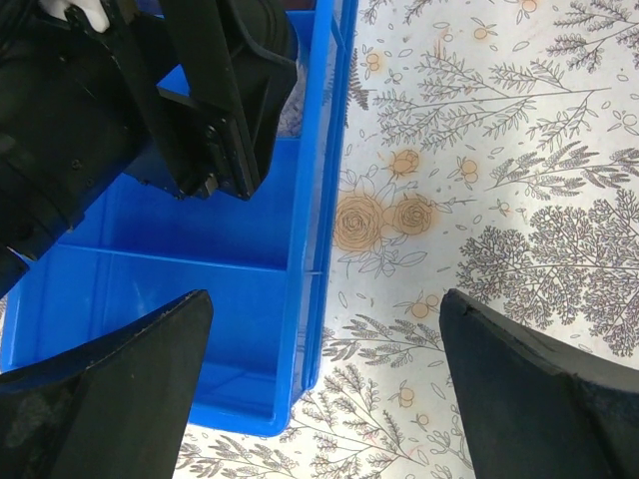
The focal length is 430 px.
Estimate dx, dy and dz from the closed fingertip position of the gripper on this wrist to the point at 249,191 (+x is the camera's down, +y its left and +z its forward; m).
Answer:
(-0.041, 0.032, 0.042)

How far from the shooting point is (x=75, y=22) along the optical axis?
0.408ft

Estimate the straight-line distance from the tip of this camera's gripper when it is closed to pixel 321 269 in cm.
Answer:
16.1

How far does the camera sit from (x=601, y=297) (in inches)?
10.92

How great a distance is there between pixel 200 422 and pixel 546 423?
215mm

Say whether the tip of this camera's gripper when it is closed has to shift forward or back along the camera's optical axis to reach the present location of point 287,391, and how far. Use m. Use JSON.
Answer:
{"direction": "forward", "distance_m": 0.089}

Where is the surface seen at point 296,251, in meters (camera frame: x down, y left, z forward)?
(0.007, 0.013, 0.242)

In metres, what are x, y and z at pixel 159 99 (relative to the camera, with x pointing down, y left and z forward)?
(-0.048, 0.055, 0.149)

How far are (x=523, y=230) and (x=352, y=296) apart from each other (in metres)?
0.13

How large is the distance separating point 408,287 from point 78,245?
0.797 ft

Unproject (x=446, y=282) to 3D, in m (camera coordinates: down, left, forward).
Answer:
(0.031, -0.089, 0.301)

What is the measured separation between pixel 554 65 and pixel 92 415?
1.097 feet

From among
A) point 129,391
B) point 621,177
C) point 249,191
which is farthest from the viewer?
point 621,177

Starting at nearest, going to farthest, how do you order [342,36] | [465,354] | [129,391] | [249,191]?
[129,391]
[465,354]
[249,191]
[342,36]

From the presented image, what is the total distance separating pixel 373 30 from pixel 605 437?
1.067 feet

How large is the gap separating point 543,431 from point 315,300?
235 millimetres

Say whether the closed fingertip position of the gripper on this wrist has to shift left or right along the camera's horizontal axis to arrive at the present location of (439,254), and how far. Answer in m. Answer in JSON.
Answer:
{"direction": "right", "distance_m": 0.084}

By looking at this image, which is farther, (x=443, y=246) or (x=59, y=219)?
(x=443, y=246)

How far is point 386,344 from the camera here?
0.31 m

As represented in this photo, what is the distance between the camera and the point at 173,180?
17.7cm

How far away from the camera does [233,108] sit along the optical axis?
0.512 ft

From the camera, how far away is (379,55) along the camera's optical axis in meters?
0.32

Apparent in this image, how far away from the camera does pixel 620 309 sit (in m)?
0.27

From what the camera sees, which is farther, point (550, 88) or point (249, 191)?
point (550, 88)

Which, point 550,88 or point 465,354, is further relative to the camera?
point 550,88

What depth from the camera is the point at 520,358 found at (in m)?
0.09

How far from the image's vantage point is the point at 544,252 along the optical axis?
0.29m
